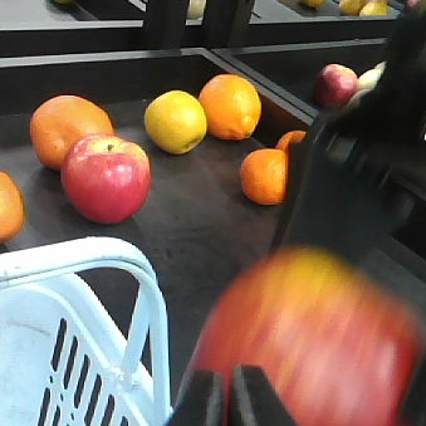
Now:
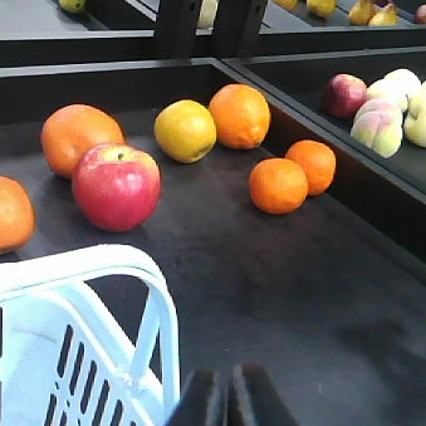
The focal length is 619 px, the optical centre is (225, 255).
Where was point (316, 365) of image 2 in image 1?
hidden
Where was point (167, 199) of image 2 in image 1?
[158, 190]
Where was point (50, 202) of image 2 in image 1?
[40, 194]
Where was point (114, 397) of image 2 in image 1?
[107, 392]
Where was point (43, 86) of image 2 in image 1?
[32, 76]
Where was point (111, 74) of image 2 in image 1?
[100, 65]
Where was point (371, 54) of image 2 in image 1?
[361, 44]
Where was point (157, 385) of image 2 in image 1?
[148, 379]
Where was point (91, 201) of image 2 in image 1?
[80, 193]
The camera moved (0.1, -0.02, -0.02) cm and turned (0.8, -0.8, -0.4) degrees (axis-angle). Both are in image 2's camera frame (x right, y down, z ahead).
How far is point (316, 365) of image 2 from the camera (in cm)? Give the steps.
In image 1: hidden, so can't triangulate
Depth ≈ 60.7 cm
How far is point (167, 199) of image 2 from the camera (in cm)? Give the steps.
In image 1: (158, 190)
Lens distortion: small
Without the rotation = (158, 190) rotated by (-0.8, 0.8, 0.4) degrees = (167, 198)
Parallax in y = 198 − 199 = -1 px, too small to triangulate
Depth ≈ 77.8 cm
